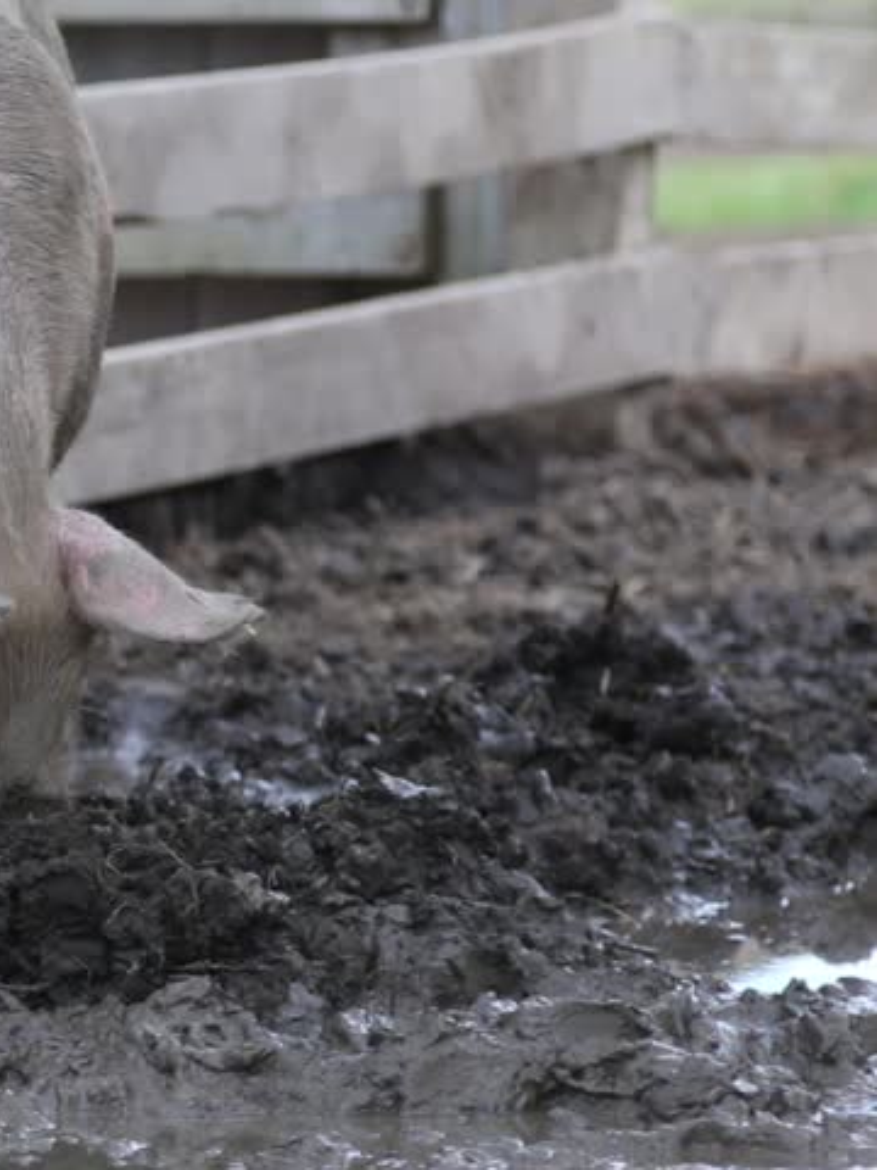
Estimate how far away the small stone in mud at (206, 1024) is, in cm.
794.1
